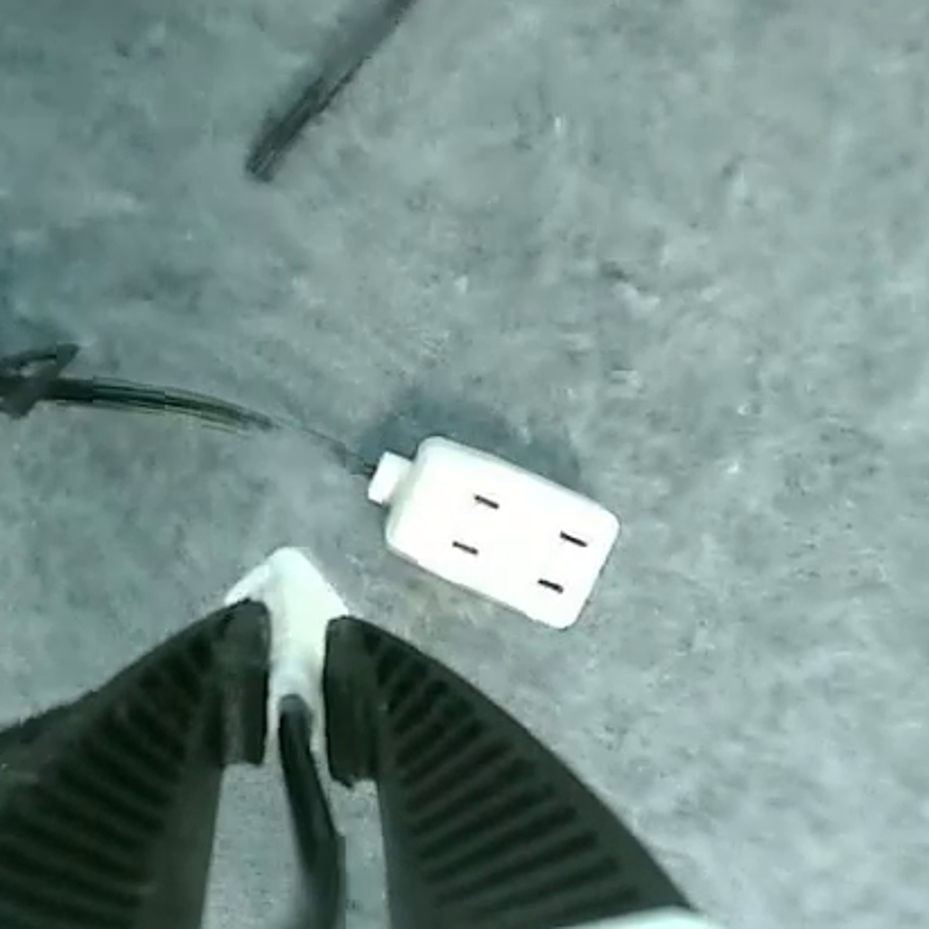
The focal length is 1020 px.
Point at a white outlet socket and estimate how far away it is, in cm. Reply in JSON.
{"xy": [496, 534], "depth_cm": 23.0}
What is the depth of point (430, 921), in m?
0.084
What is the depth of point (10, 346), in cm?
24.7
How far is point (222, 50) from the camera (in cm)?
23.3
